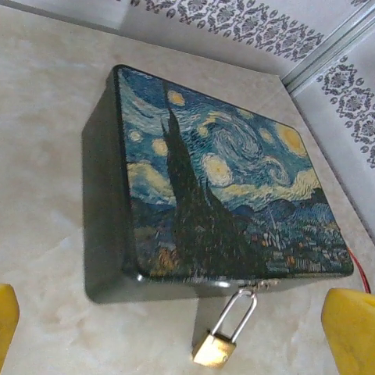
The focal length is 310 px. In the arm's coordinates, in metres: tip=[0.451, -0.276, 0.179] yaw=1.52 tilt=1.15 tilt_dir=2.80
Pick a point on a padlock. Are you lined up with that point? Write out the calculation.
Padlock: pixel (215, 348)
Where the gripper would land if lowered straight down: (39, 355)
Offset right in the image ~ 0.133 m
Offset up in the image ~ 0.012 m
Image right, in the arm's axes = (cos(yaw), sin(yaw)) = (cos(1.52), sin(1.52)) = (0.051, 0.999)
Image up, in the arm's axes = (-sin(yaw), cos(yaw)) = (-0.999, 0.051)
Move = offset right * image right + offset up * image up = 0.133 * (0.051, 0.999) + 0.012 * (-0.999, 0.051) = (-0.005, 0.133) m
Target = tip + move = (0.451, -0.276) + (-0.005, 0.133) = (0.446, -0.143) m
Distance to move = sqrt((-0.005)**2 + 0.133**2) = 0.133 m
Lined up (within 0.02 m)? 0.133 >= 0.02, so no
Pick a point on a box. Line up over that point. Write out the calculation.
Box: pixel (219, 196)
Where the gripper would land if lowered straight down: (39, 355)
Offset right in the image ~ 0.090 m
Offset up in the image ~ 0.109 m
Image right, in the arm's axes = (cos(yaw), sin(yaw)) = (cos(1.52), sin(1.52)) = (0.051, 0.999)
Image up, in the arm's axes = (-sin(yaw), cos(yaw)) = (-0.999, 0.051)
Move = offset right * image right + offset up * image up = 0.090 * (0.051, 0.999) + 0.109 * (-0.999, 0.051) = (-0.104, 0.095) m
Target = tip + move = (0.451, -0.276) + (-0.104, 0.095) = (0.347, -0.181) m
Distance to move = sqrt((-0.104)**2 + 0.095**2) = 0.141 m
Already lined up (within 0.02 m)? 0.141 >= 0.02, so no
